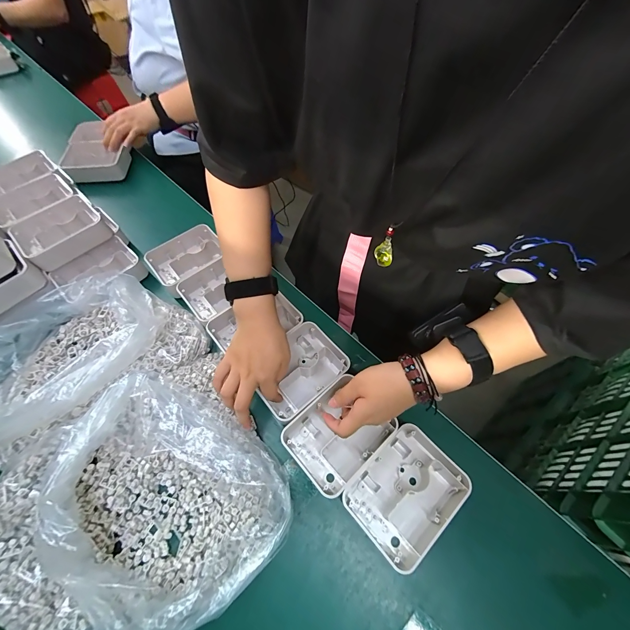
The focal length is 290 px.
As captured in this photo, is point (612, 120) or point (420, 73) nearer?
point (612, 120)

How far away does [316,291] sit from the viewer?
53.5 cm

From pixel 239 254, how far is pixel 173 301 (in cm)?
24.4

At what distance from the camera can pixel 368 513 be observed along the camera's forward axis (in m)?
0.35

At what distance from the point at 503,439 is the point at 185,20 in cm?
99.6

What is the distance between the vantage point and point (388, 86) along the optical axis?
0.18 meters

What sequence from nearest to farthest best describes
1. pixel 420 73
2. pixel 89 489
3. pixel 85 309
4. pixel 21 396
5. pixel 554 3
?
pixel 554 3 < pixel 420 73 < pixel 89 489 < pixel 21 396 < pixel 85 309

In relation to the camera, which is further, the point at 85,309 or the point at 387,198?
the point at 85,309

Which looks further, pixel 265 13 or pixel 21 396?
pixel 21 396

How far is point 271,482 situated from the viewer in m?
0.33

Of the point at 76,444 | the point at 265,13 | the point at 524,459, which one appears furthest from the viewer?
the point at 524,459

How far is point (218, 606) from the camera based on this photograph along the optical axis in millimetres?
276

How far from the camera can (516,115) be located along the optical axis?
0.15 m

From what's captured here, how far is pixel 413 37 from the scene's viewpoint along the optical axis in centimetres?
15.6

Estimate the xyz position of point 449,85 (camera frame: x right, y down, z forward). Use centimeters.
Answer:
(7.5, -12.8, 16.3)

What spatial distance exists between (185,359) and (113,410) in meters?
0.11

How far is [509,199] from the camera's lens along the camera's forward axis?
7.24 inches

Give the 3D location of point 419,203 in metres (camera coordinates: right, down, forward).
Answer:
(0.080, -0.086, 0.225)

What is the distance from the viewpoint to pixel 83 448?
30.3 centimetres

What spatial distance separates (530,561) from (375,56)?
1.627 feet

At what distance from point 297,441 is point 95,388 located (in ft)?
0.88

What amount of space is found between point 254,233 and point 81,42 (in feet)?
5.93

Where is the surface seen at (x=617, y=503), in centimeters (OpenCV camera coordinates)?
(37.7, 23.4, 36.6)
